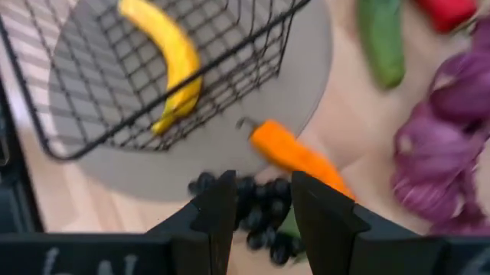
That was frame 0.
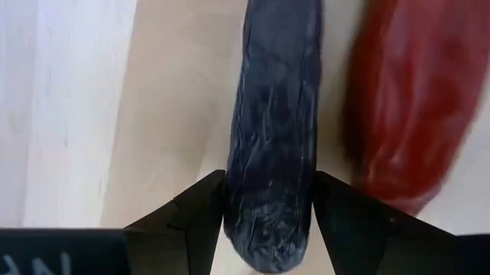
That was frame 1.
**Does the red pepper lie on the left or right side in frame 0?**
Right.

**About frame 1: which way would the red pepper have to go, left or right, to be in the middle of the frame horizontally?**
Left.

